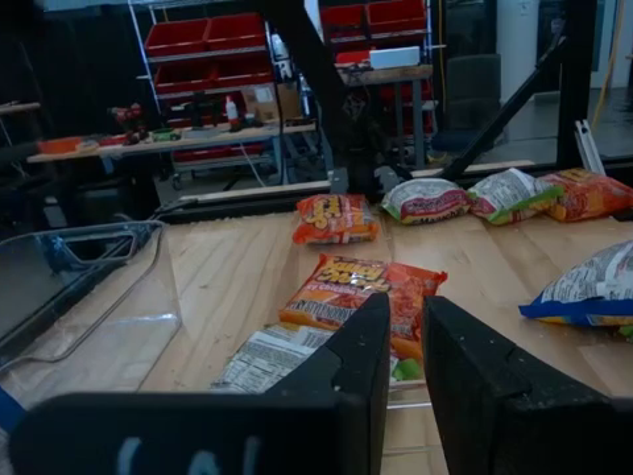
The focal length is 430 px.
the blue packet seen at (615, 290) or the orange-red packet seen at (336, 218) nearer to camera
the blue packet
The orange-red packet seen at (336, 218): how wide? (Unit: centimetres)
10.6 centimetres
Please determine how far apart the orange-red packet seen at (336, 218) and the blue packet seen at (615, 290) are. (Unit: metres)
0.369 metres
